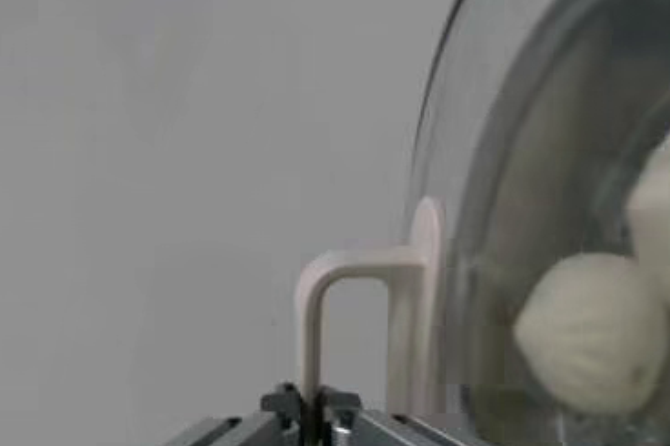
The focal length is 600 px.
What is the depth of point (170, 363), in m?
0.53
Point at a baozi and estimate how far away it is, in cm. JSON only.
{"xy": [592, 319], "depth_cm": 26.7}
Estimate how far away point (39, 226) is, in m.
0.51
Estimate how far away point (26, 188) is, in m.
0.50
